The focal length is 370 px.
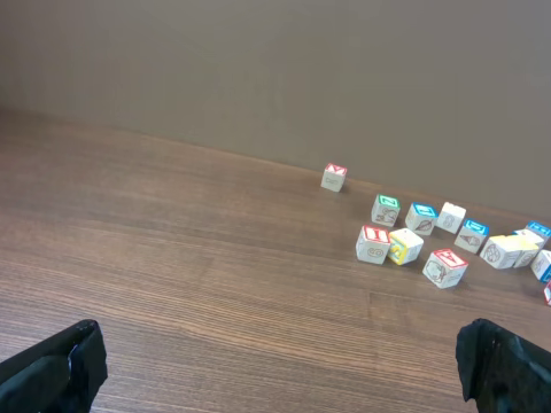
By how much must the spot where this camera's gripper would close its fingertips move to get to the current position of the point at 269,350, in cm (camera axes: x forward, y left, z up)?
(20.5, 0.7, -8.2)

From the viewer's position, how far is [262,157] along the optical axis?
637mm

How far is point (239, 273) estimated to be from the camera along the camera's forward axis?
0.375 metres

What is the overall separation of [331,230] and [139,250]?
0.757ft

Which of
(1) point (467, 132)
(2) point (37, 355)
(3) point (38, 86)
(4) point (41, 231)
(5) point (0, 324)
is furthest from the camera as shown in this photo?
(3) point (38, 86)

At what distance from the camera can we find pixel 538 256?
1.512ft

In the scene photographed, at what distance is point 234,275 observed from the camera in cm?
37.0

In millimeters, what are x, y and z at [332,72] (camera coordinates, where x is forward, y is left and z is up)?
(557, -86, 201)

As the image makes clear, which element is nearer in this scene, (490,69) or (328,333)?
(328,333)

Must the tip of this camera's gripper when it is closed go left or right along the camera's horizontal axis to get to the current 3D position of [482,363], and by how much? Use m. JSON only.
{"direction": "right", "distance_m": 0.046}

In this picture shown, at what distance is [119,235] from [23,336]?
13.7 cm

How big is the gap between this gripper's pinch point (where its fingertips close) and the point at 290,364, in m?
0.218

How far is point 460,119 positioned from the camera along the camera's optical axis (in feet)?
1.855

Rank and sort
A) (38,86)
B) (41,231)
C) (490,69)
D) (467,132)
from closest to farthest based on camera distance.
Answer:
(41,231) < (490,69) < (467,132) < (38,86)

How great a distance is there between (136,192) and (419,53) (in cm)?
43.7

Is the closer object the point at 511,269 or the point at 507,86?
the point at 511,269

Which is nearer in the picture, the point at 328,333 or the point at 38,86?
the point at 328,333

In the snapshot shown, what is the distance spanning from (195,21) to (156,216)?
303 millimetres

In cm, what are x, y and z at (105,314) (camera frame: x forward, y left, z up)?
(30.4, 13.7, -8.8)

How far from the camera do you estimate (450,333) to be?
1.154 feet

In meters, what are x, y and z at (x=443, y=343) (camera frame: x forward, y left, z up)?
(0.338, -0.156, -0.127)

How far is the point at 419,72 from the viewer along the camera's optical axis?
0.541 metres

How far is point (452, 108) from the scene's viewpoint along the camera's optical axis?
559mm

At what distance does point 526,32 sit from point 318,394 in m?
0.542

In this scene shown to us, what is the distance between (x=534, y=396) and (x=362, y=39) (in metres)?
0.543

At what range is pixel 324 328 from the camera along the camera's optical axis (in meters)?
0.331

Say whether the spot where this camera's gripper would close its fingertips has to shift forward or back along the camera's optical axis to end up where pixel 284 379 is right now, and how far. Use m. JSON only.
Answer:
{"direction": "forward", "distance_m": 0.185}
